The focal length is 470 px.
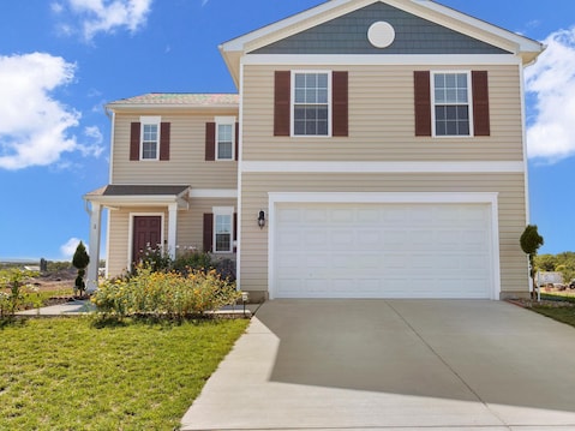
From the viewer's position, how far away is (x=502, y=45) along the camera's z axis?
36.7ft

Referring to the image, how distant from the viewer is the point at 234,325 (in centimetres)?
781

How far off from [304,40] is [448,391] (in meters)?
9.11

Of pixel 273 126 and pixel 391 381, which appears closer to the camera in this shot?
pixel 391 381

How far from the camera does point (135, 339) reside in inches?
266

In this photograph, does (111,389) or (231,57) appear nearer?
(111,389)

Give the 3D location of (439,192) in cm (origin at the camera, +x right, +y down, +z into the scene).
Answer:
(355, -53, 1084)

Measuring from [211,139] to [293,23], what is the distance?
15.8ft

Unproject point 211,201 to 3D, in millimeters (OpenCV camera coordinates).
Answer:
(-2307, -443, 14571)

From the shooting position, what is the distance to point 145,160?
14.9 metres

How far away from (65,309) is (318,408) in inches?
294

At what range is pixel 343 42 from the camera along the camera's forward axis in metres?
11.4

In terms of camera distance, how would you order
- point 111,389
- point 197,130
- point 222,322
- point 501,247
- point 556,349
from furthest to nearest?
point 197,130, point 501,247, point 222,322, point 556,349, point 111,389

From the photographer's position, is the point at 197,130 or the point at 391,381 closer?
the point at 391,381

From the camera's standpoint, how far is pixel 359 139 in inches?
437

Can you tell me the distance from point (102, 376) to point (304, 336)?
294 cm

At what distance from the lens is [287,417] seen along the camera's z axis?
411cm

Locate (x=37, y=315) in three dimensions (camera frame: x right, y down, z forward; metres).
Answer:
(-4.56, 1.82, 8.85)

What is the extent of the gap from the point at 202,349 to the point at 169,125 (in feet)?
33.2

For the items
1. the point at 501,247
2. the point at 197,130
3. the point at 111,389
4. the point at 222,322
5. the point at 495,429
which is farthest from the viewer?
the point at 197,130

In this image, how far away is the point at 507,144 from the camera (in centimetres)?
1095

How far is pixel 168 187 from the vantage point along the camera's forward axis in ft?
47.0

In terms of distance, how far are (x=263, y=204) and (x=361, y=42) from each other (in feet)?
15.1
